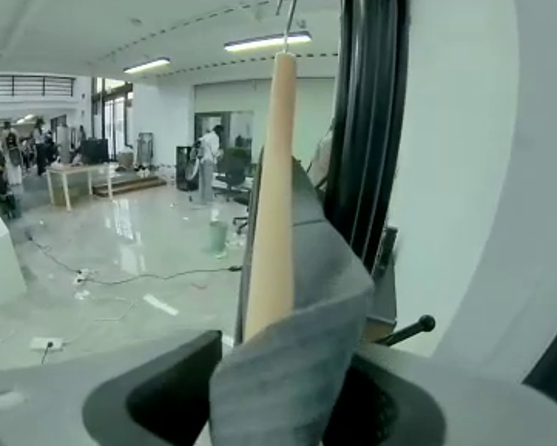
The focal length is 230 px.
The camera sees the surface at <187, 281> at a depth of 1.96 m.
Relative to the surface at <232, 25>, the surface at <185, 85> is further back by 1.78 m.
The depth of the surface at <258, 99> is 4.07 m.
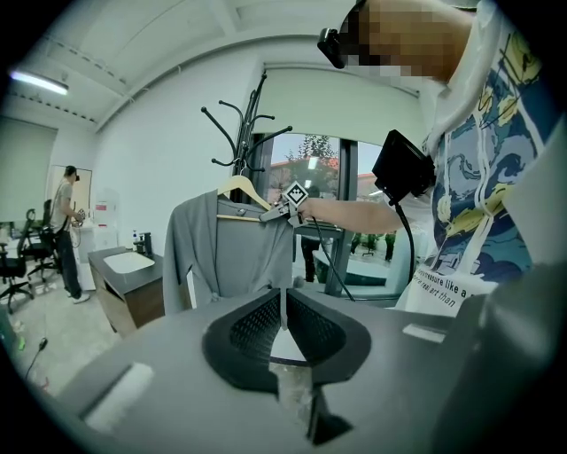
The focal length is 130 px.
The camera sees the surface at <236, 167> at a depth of 0.50 m.
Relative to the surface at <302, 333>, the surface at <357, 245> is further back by 0.99 m.
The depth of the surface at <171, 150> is 0.81 m.
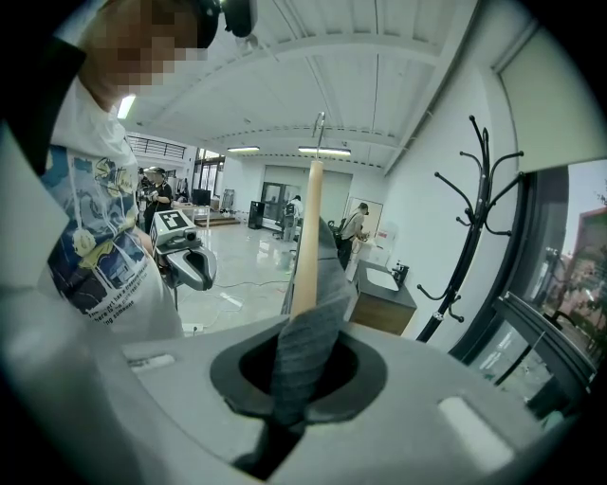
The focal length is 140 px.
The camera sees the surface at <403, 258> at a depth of 1.48 m.
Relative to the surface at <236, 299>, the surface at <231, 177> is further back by 3.36 m.
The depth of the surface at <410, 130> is 1.49 m.
